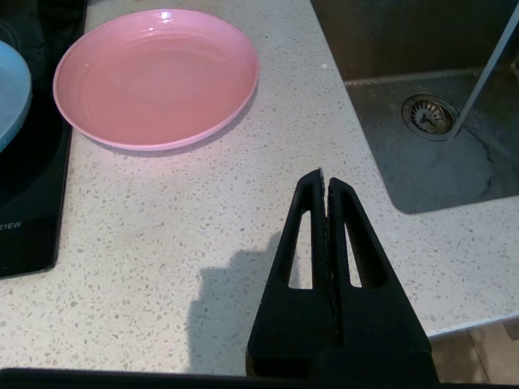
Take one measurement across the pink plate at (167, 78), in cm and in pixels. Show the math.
Physical span ~ 19.0 cm
Opposite edges: (53, 89), (258, 70)
Span in pixels = sqrt((258 - 53)**2 + (89 - 70)**2) = 206 px
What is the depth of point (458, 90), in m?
0.690
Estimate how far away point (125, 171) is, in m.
0.303
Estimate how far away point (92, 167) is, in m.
0.303
